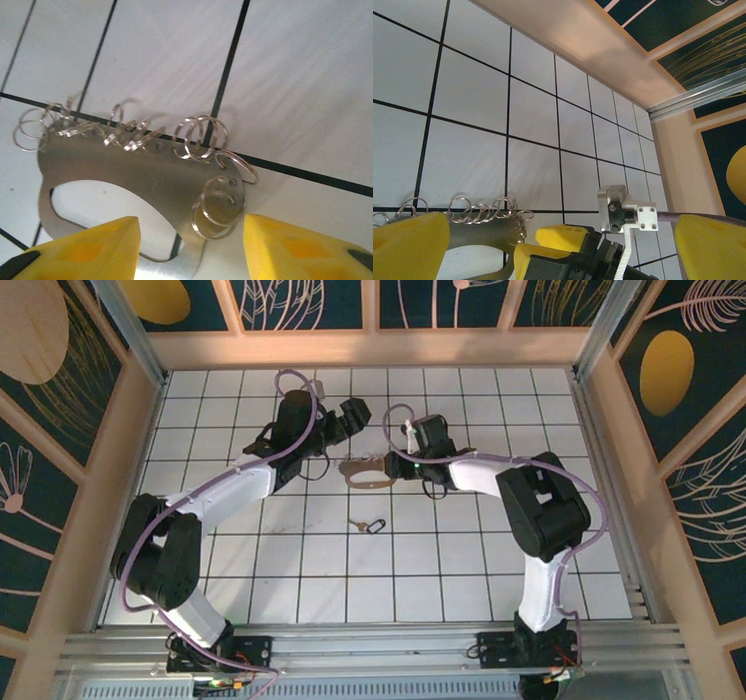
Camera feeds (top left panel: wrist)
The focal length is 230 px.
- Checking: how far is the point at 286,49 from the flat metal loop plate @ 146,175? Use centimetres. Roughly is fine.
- 10cm
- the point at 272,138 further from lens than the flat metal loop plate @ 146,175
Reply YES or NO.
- NO
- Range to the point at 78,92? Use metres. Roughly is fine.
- 0.17m
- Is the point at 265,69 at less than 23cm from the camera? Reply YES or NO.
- YES
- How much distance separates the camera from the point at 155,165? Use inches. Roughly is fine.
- 5in
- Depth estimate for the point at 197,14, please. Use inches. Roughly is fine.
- 6in
